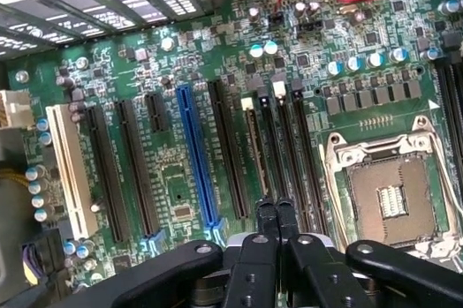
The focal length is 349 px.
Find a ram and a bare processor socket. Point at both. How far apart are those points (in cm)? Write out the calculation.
Ram: pixel (255, 154), depth ≈ 22.1 cm
Bare processor socket: pixel (389, 198), depth ≈ 22.4 cm
Difference in the image plane ≈ 9.1 cm
Depth difference = 22.4 - 22.1 = 0.3 cm
Total distance = √(difference in the image plane² + depth difference²) = √(9.1² + 0.3²) = 9.1 cm
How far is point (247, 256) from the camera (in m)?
0.099
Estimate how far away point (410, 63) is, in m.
0.222
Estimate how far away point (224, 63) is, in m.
0.227
